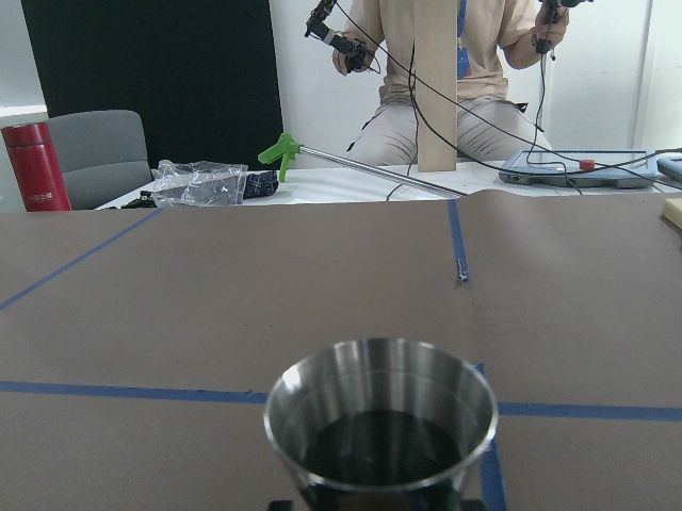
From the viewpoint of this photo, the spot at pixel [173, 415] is 285 mm away.
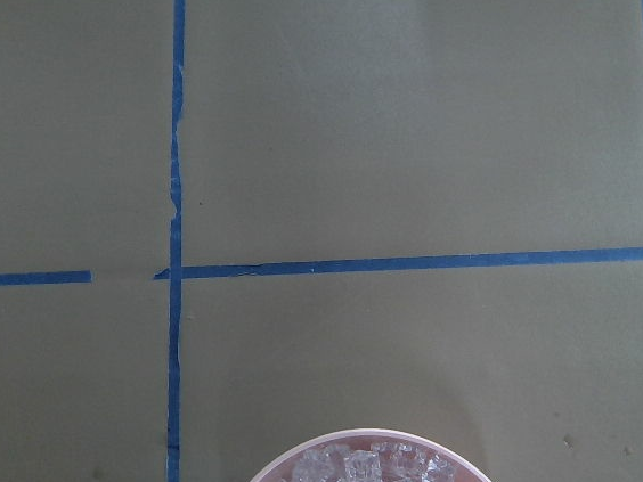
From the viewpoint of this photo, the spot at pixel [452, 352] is 413 mm away.
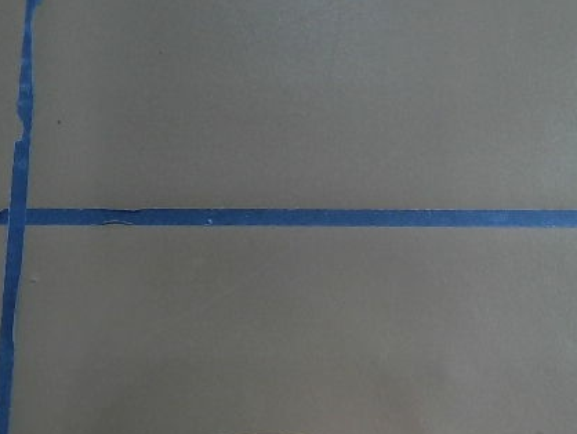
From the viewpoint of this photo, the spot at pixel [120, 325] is 364 mm away.
